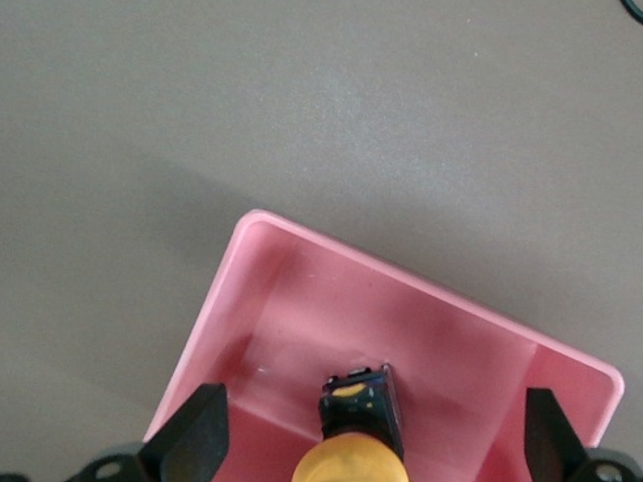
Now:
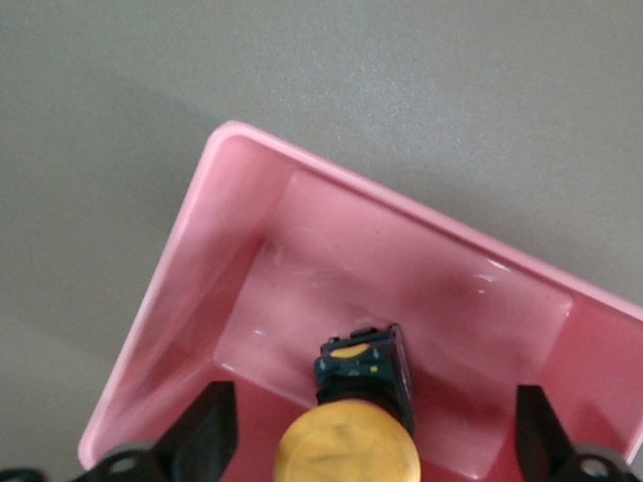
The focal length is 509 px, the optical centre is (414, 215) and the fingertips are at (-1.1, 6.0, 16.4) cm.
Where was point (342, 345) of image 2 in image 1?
[341, 384]
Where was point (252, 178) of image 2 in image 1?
[267, 250]
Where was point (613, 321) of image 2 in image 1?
[567, 364]
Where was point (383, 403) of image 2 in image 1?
[378, 435]
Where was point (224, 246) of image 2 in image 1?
[241, 306]
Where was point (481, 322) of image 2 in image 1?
[459, 359]
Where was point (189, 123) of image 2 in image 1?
[206, 192]
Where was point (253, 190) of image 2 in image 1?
[266, 258]
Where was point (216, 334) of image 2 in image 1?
[232, 374]
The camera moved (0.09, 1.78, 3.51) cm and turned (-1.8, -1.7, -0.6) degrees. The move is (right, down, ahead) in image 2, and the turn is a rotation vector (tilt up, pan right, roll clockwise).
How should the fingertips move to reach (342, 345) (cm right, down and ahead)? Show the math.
Match in image 1: (341, 384)
Lens distortion: small
Corrected for the turn = (341, 384) rotated by (1.8, 1.7, 0.6) degrees = (355, 365)
Shift in y = 365 - 345 = 20 px
Pixels from centre = 365 - 215 = 150 px
Depth = (focal length * move down - pixels from centre * move ahead) / shift = (509 * 1.78 - 150 * 3.51) / 20 = (906.02 - 526.5) / 20 = 379.52 / 20 = 19.0 cm
Right of the camera = (x - centre x) * depth / focal length = (342 - 414) * 19.0 / 509 = -2.7 cm
Down from the camera = (y - centre y) * depth / focal length = (345 - 215) * 19.0 / 509 = 4.9 cm
Offset = (right, down, depth) - fingertips = (-2.7, 4.9, 19.0) - (-1.1, 6.0, 16.4) = (-1.6, -1.1, 2.6) cm
Between the fingers? no
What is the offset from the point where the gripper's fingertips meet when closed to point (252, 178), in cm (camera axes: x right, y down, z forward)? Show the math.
Match in image 1: (267, 250)
Lens distortion: small
Corrected for the turn = (267, 250) rotated by (1.8, 1.7, 0.6) degrees = (283, 232)
Shift in y = 232 - 178 = 54 px
Pixels from centre = 232 - 215 = 17 px
Depth = (focal length * move down - pixels from centre * move ahead) / shift = (509 * 1.78 - 17 * 3.51) / 54 = (906.02 - 59.67) / 54 = 846.35 / 54 = 15.7 cm
Right of the camera = (x - centre x) * depth / focal length = (252 - 414) * 15.7 / 509 = -5.0 cm
Down from the camera = (y - centre y) * depth / focal length = (178 - 215) * 15.7 / 509 = -1.1 cm
Offset = (right, down, depth) - fingertips = (-5.0, -1.1, 15.7) - (-1.1, 6.0, 16.4) = (-3.9, -7.1, -0.7) cm
Between the fingers? no
